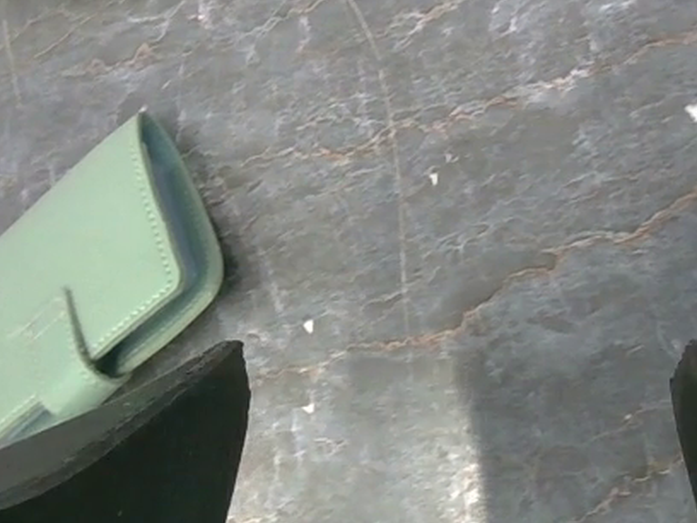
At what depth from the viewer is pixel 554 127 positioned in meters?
0.193

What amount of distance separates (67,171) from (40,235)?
0.078ft

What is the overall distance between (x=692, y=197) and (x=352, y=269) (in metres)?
0.097

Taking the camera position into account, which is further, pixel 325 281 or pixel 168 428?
pixel 325 281

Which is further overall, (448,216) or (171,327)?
(171,327)

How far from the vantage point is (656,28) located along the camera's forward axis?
7.19 inches

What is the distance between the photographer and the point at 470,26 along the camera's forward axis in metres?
0.212

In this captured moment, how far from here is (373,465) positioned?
204mm

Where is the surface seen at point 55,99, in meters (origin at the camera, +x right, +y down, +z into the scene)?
(-0.110, -0.062, 0.303)

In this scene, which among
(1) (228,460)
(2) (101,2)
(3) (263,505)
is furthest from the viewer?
(2) (101,2)

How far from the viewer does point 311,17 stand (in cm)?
24.4

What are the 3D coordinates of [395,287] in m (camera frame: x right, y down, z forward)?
(0.014, 0.008, 0.210)

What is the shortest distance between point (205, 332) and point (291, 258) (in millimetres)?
38

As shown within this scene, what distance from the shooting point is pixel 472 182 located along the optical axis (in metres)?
0.203

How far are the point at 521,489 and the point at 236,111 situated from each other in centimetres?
15.2

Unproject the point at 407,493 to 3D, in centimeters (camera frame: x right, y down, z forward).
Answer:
(1.6, 6.2, 19.7)

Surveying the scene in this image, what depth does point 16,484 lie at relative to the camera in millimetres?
84

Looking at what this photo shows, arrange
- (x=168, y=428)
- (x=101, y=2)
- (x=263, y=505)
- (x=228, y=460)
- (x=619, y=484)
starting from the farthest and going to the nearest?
(x=101, y=2) > (x=263, y=505) > (x=619, y=484) > (x=228, y=460) > (x=168, y=428)

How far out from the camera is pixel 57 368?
23.8cm

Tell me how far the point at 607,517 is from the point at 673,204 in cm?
7.8

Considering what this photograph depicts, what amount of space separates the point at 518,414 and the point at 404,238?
0.196 ft

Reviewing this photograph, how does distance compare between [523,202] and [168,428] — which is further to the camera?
[523,202]

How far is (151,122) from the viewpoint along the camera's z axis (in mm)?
263
